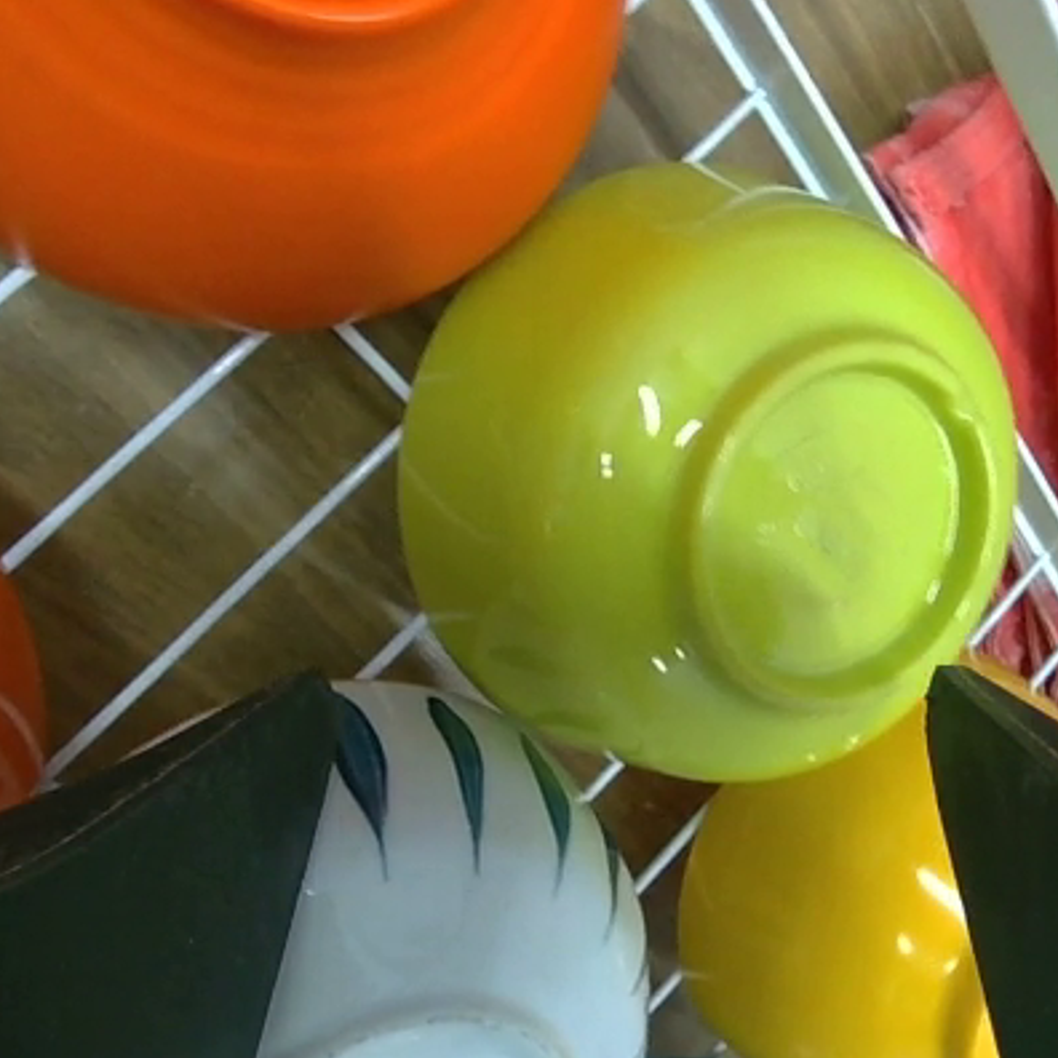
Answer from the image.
What's the minimum gripper opening that fits around the lime green bowl at x=709, y=452?
0.101 meters
checking depth order, the lime green bowl at x=709, y=452 or the red-orange bowl at x=260, y=118 nearer the camera?
The red-orange bowl
